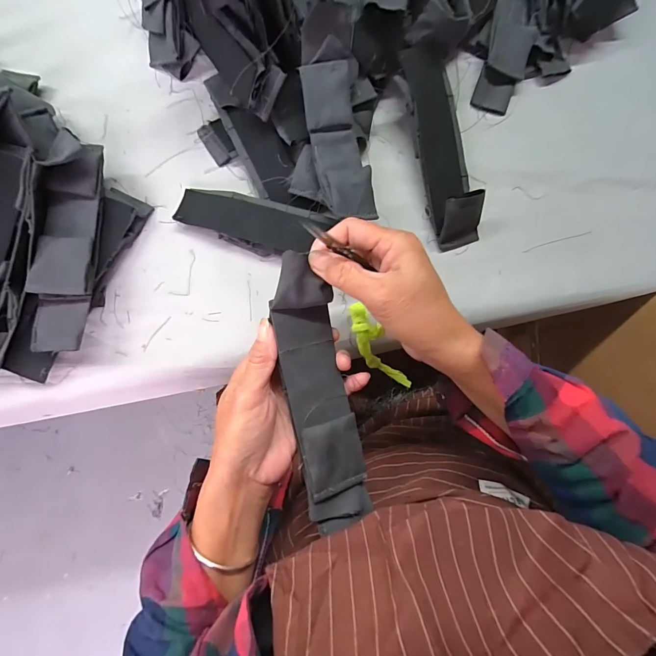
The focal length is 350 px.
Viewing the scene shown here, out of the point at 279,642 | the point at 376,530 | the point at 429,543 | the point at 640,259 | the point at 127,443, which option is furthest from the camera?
the point at 127,443

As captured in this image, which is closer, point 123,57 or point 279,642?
point 279,642

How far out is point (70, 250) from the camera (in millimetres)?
320

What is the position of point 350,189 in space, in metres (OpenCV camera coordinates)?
(0.021, -0.129, 0.327)

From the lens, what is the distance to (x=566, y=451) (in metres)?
0.236

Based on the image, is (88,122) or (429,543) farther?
(88,122)

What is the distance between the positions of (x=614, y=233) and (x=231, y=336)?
1.358 ft

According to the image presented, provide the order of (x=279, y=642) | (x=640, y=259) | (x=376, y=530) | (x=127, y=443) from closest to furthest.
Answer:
(x=279, y=642) → (x=376, y=530) → (x=640, y=259) → (x=127, y=443)

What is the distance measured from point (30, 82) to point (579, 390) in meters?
0.581

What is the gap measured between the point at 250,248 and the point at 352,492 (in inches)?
9.71

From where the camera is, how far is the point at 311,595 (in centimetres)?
18.9

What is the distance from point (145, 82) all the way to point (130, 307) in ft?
0.820

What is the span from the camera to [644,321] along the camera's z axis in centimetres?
38.3

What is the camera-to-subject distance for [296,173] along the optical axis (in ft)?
1.168

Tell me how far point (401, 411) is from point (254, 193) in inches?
11.53

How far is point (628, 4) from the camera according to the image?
0.387 m

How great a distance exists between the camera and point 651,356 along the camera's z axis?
1.234 feet

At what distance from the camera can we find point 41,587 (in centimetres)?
98.9

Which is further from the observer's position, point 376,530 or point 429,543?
point 376,530

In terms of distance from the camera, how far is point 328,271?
0.242 metres

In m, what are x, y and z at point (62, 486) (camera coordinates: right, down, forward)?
(-0.760, 0.452, 1.010)

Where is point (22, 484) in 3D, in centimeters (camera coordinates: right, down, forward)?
(-87.8, 45.0, 101.5)

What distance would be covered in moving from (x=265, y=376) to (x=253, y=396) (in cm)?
1.7
